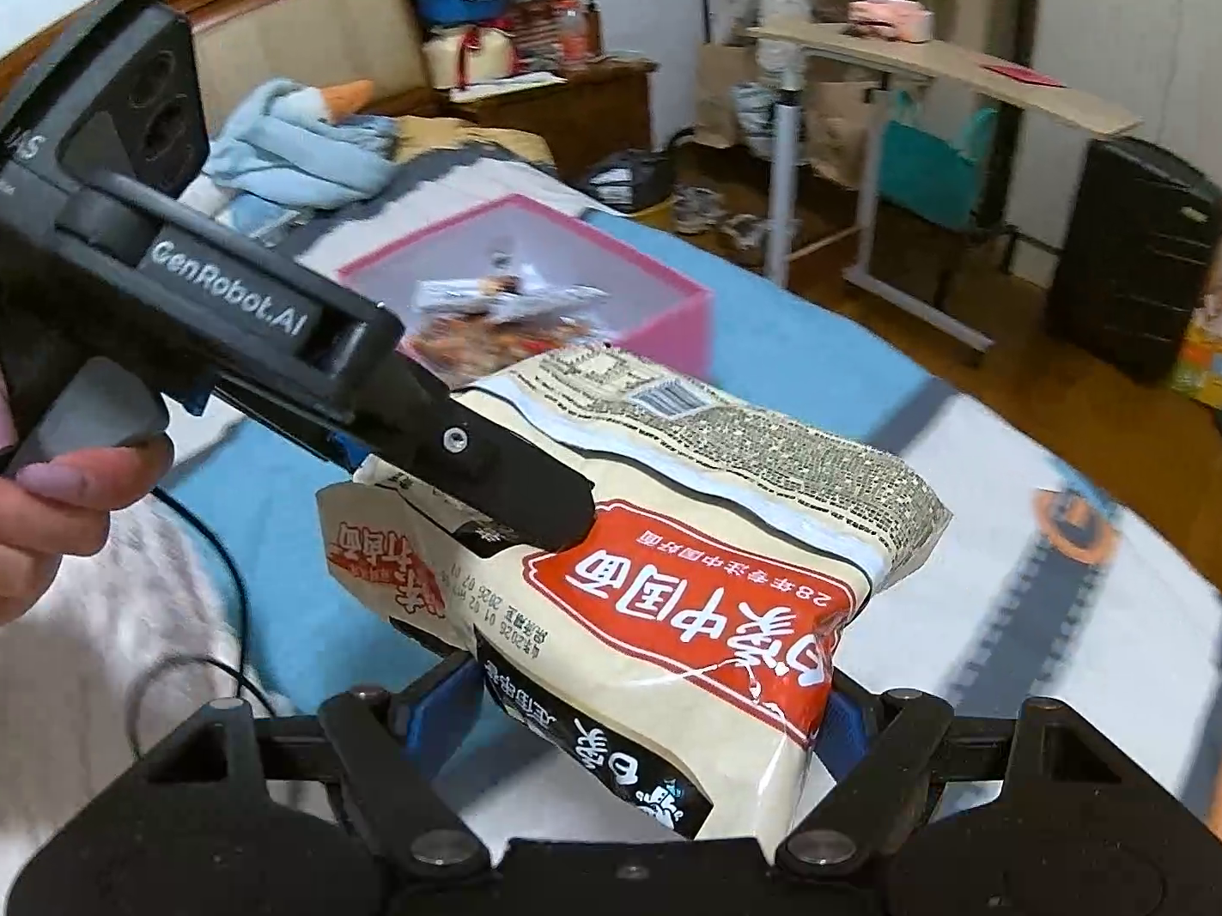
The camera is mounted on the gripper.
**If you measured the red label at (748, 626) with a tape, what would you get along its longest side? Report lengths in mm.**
56

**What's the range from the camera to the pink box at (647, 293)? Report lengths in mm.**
510

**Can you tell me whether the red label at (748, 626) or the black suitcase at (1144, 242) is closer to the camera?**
red label

